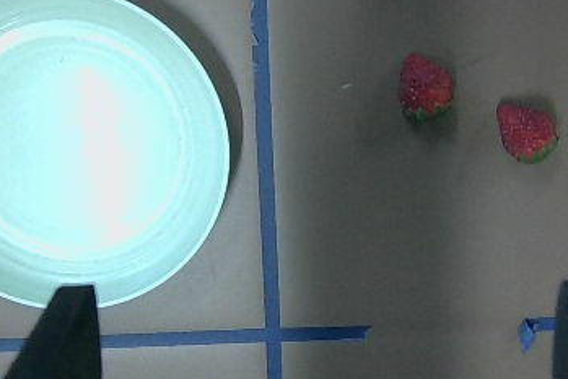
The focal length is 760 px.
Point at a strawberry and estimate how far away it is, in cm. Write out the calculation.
Pixel: (425, 85)
Endpoints: (426, 59), (426, 119)
Apparent size = 119 - 59 = 60 px
True size ≈ 3.5 cm
Depth = focal length * true size / apparent size = 760 * 3.5 / 60 = 44.3 cm
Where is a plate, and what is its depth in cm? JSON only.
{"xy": [59, 134], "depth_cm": 45.9}
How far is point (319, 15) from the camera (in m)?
0.448
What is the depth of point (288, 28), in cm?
45.0
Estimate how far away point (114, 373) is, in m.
0.503
